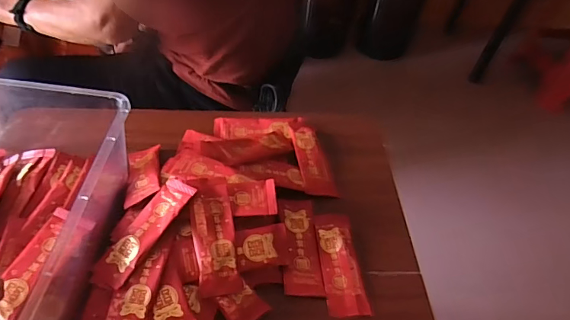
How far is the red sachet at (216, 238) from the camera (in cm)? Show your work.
Edge pixels: (205, 179), (221, 296)
Actual span ≈ 13.3 cm
Span in pixels = √((221 - 205)² + (296 - 179)²) = 118 px
Focal length ≈ 430 px
Distance = focal length · actual span / span in pixels = 430 · 13.3 / 118 = 48.5 cm
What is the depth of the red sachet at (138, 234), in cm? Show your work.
Edge pixels: (183, 182), (99, 286)
Actual span ≈ 15.0 cm
Span in pixels = √((183 - 99)² + (286 - 182)²) = 134 px
Distance = focal length · actual span / span in pixels = 430 · 15.0 / 134 = 48.1 cm
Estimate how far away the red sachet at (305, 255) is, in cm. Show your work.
Edge pixels: (291, 200), (305, 296)
Actual span ≈ 12.2 cm
Span in pixels = √((305 - 291)² + (296 - 200)²) = 97 px
Distance = focal length · actual span / span in pixels = 430 · 12.2 / 97 = 54.1 cm
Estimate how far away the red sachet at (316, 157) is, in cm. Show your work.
Edge pixels: (304, 125), (322, 196)
Actual span ≈ 10.6 cm
Span in pixels = √((322 - 304)² + (196 - 125)²) = 73 px
Distance = focal length · actual span / span in pixels = 430 · 10.6 / 73 = 62.4 cm
